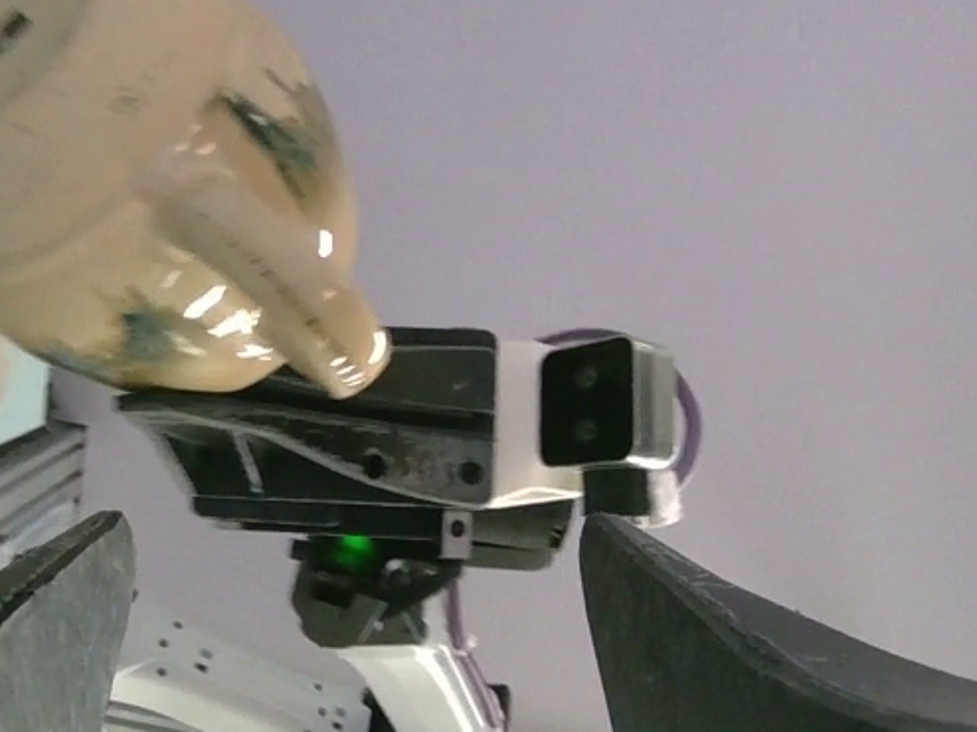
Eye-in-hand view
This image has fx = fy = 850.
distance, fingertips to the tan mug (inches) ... 3
